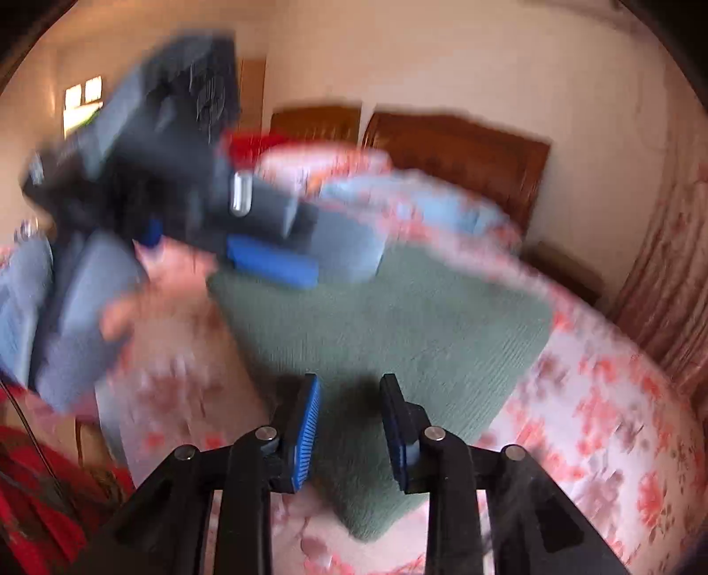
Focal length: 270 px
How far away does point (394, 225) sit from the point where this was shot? 51.1 centimetres
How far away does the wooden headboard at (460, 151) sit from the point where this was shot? 145.2 centimetres
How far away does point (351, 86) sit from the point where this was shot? 191.2 centimetres
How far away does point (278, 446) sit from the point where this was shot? 7.9 centimetres
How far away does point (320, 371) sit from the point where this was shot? 13.6 centimetres
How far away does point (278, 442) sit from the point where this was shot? 8.0 centimetres
